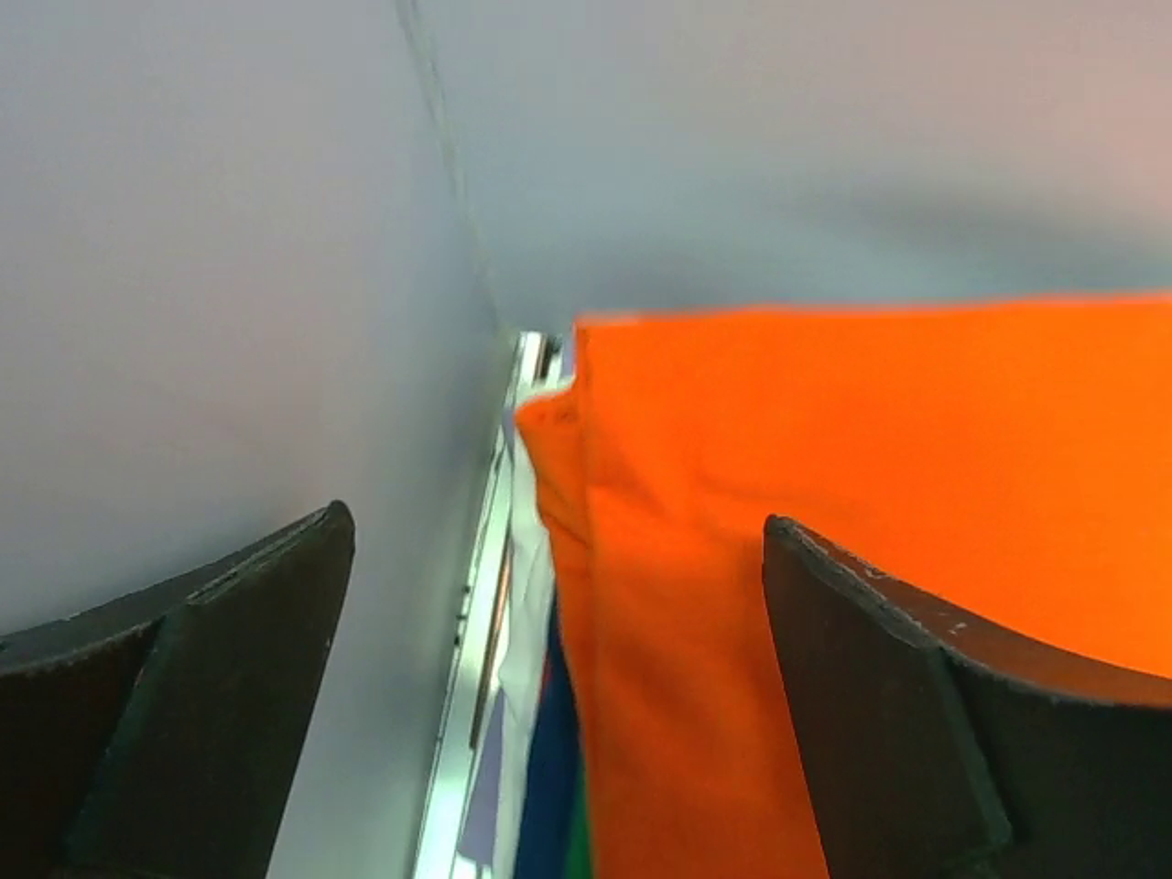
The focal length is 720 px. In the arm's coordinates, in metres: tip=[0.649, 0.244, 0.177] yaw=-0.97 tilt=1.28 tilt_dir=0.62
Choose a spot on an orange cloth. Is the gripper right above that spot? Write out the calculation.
Orange cloth: pixel (982, 449)
Going straight down, the gripper lands at: (574, 591)
Gap right in the picture ≈ 0.115 m
Gap up in the picture ≈ 0.037 m
Picture right, in the arm's axes = (cos(yaw), sin(yaw)) = (cos(-0.97), sin(-0.97)) = (0.565, -0.825)
Picture up, in the arm's axes = (-sin(yaw), cos(yaw)) = (0.825, 0.565)
Move = gap right · picture right + gap up · picture up = 0.115 · (0.565, -0.825) + 0.037 · (0.825, 0.565) = (0.095, -0.074) m
Goal = tip + move = (0.649, 0.244) + (0.095, -0.074) = (0.744, 0.170) m
Distance to move = √(0.095² + (-0.074)²) = 0.120 m
Lined up (within 0.02 m)? 0.120 ≥ 0.02, so no
